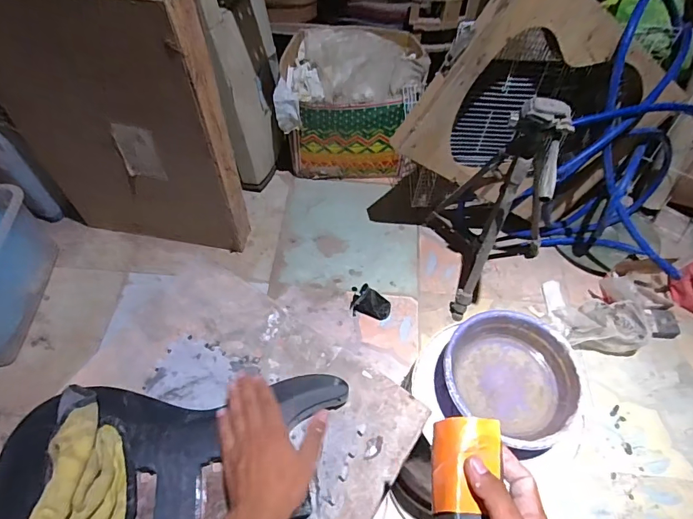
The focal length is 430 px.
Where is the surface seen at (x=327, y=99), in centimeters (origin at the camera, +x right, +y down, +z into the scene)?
(-5.3, -42.6, 114.5)

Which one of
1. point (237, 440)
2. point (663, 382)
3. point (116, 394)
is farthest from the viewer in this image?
point (663, 382)

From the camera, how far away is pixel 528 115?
2.560 feet

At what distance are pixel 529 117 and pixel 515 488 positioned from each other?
62.9 centimetres

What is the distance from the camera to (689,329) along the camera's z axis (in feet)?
3.64

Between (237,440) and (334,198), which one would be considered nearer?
(237,440)

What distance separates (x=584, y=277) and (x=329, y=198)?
74.6 cm

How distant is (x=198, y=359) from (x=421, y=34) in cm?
115.1

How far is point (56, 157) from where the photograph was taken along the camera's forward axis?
105.1 cm

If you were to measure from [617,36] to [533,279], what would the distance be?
23.28 inches

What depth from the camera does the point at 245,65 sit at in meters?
1.04

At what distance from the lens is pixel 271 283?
117.2 cm

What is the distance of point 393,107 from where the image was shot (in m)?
1.14

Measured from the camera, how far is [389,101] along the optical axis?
3.722 feet

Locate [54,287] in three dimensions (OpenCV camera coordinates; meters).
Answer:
(-0.788, 0.075, 1.137)

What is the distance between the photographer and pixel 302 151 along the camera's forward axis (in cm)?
125.7

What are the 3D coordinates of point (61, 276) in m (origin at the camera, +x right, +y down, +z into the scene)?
(-0.786, 0.047, 1.161)

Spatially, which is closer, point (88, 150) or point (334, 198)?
point (88, 150)

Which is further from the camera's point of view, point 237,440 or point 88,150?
point 88,150

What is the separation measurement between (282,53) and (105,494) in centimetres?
112.7

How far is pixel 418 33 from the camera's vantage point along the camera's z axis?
129.0cm

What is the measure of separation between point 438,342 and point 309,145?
727 millimetres

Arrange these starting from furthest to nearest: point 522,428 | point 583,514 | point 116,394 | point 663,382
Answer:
point 663,382 → point 583,514 → point 522,428 → point 116,394
